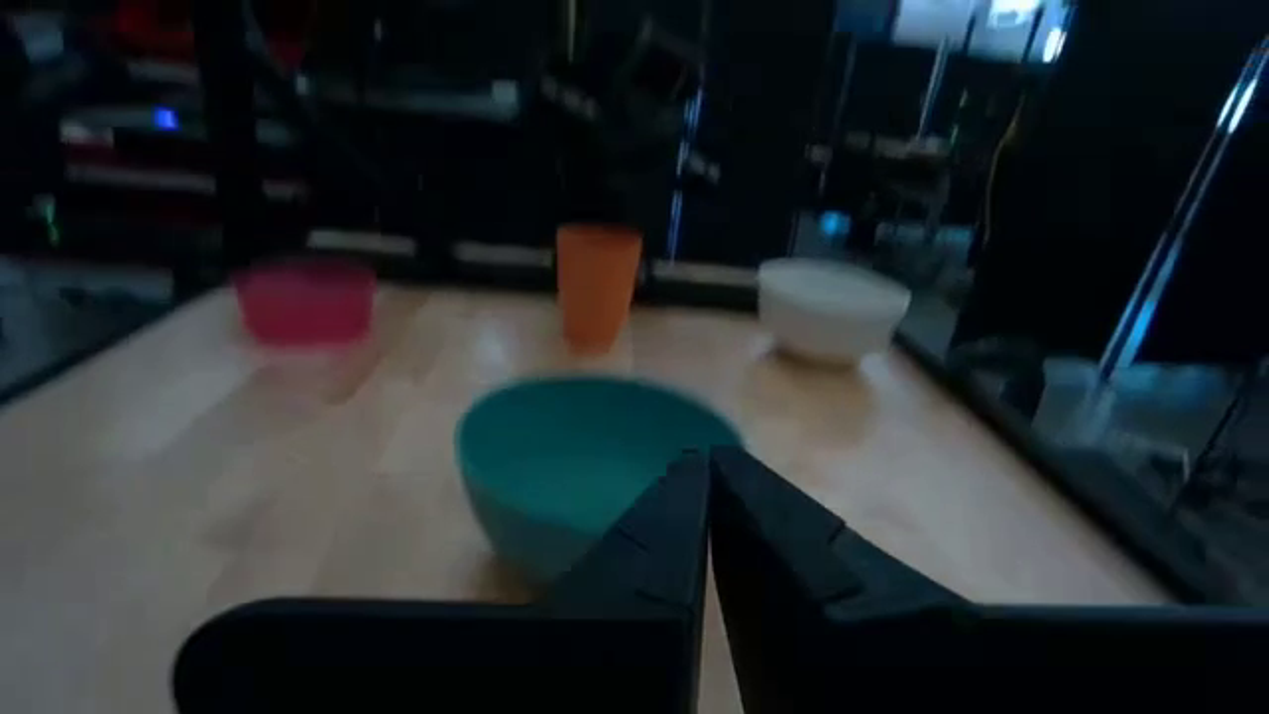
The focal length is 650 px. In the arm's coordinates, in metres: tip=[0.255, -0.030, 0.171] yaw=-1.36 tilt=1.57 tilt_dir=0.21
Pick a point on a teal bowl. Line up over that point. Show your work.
Teal bowl: at (566, 443)
Going straight down, the gripper lands: below the picture
Error right in the picture ~ -0.036 m
Error up in the picture ~ 0.224 m
Picture right, in the arm's axes = (cos(yaw), sin(yaw)) = (cos(-1.36), sin(-1.36)) = (0.209, -0.978)
Picture up, in the arm's axes = (-sin(yaw), cos(yaw)) = (0.978, 0.209)
Move = error right * picture right + error up * picture up = -0.036 * (0.209, -0.978) + 0.224 * (0.978, 0.209) = (0.212, 0.082) m
Goal = tip + move = (0.255, -0.030) + (0.212, 0.082) = (0.467, 0.052) m
Length of the move = sqrt(0.212**2 + 0.082**2) = 0.227 m
Already lined up (within 0.02 m)? 0.227 >= 0.02, so no
